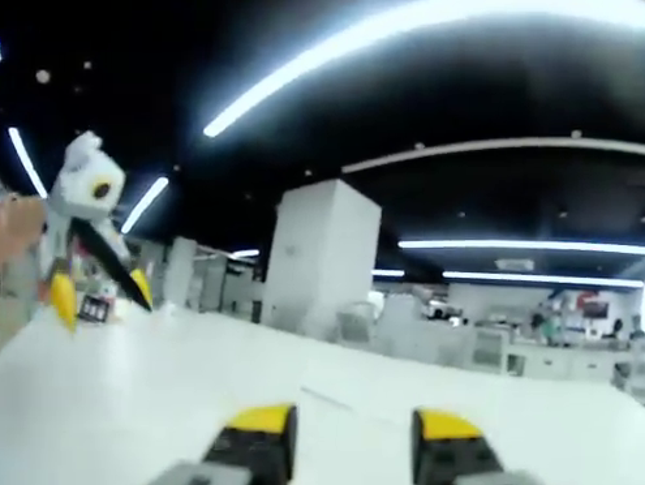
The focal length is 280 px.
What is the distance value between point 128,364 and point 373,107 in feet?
8.74

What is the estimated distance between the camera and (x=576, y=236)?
322.2 cm

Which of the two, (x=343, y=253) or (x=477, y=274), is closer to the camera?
(x=343, y=253)

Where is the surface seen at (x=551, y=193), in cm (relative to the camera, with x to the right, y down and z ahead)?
(305.8, -80.8, 273.0)

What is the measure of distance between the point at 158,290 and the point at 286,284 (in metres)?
4.05

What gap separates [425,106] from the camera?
2.22 metres

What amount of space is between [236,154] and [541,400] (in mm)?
3709

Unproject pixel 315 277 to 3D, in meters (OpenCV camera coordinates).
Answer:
(-0.070, 0.365, 2.891)

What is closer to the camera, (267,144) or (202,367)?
(202,367)

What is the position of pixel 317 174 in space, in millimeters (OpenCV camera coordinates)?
(-80, -917, 3592)

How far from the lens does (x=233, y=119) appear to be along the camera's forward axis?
2416 mm

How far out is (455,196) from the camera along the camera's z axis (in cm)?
344.1

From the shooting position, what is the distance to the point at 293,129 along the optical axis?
112.64 inches

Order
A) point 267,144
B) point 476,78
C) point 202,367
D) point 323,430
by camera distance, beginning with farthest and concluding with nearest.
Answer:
point 267,144 > point 476,78 > point 202,367 > point 323,430

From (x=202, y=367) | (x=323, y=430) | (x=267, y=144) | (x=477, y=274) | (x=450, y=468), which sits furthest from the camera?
(x=477, y=274)

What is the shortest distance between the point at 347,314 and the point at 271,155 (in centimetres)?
214.9

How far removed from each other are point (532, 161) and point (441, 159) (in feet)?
3.77

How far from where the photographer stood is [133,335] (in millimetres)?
606

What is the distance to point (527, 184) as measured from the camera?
2788 millimetres

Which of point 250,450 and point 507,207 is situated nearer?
point 250,450

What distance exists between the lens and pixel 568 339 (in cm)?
309.0

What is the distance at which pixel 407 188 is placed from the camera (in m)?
3.56

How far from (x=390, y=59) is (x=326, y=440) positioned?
2409 millimetres
